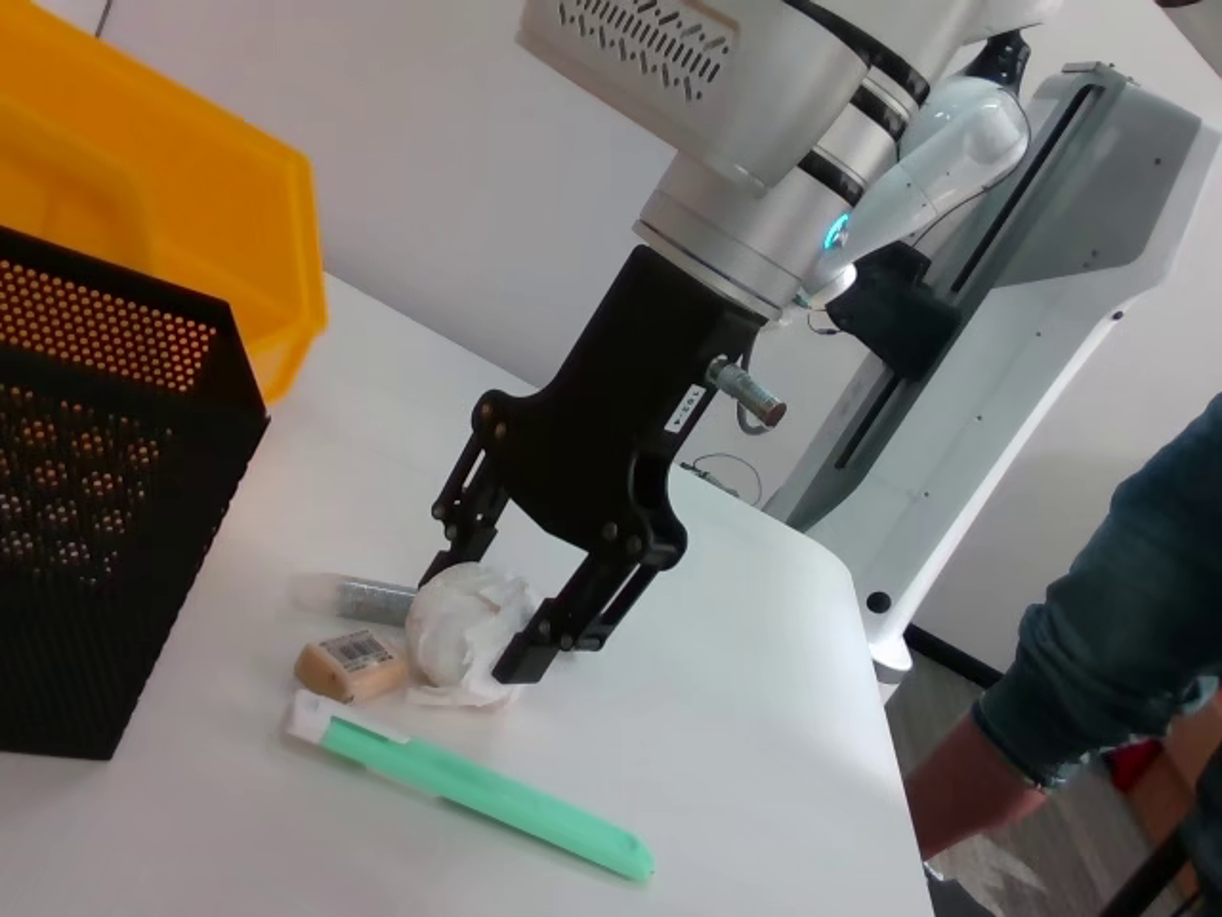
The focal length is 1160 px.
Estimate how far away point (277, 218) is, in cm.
48.4
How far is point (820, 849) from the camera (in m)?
0.449
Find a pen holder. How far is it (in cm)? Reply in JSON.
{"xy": [134, 415], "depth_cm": 26.3}
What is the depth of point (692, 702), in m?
0.501
